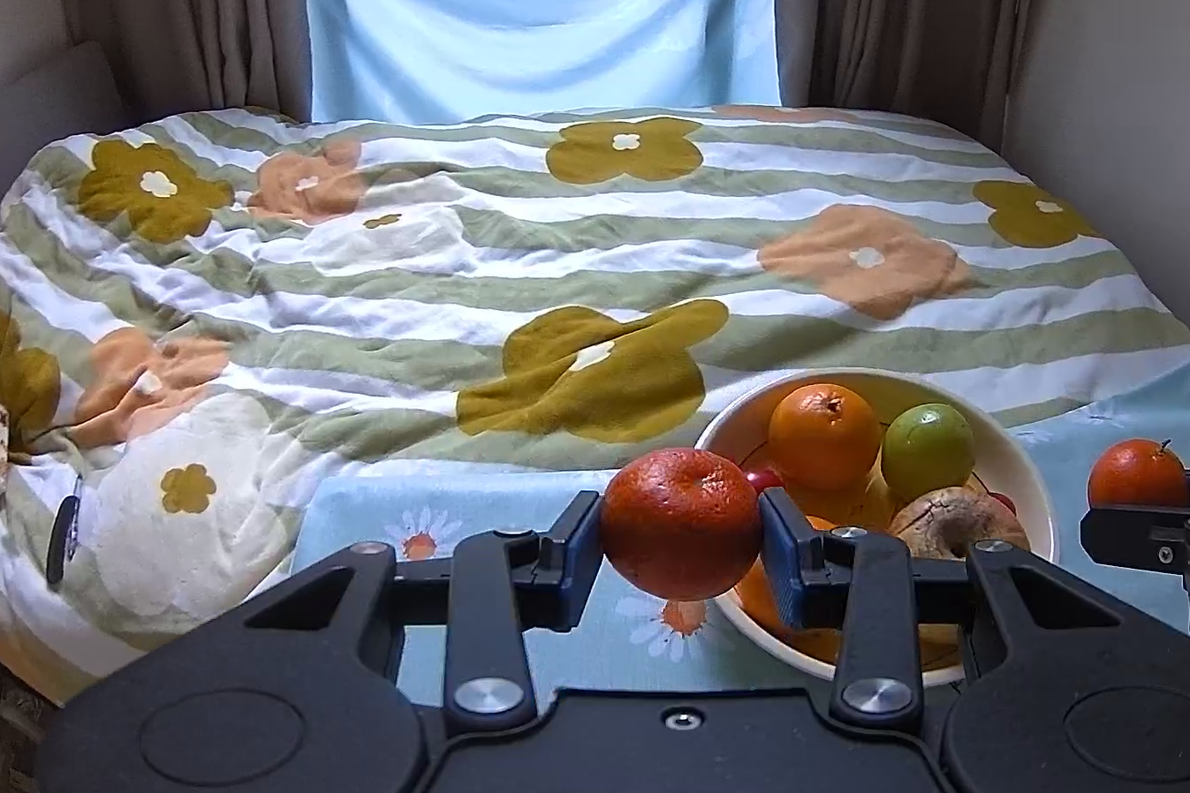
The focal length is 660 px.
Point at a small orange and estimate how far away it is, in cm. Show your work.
Position in the image: (823, 432)
Edges: (771, 416), (877, 456)
Apparent size = √((877 - 771)² + (456 - 416)²) = 113 px
Actual size ≈ 6.1 cm
Depth = focal length × actual size / apparent size = 660 × 6.1 / 113 = 35.6 cm
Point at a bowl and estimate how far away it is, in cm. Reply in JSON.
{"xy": [735, 436], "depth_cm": 35.8}
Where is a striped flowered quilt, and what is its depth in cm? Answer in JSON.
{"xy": [234, 308], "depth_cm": 78.3}
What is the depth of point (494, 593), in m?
0.085
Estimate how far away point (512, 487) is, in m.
0.360
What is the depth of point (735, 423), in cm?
36.0
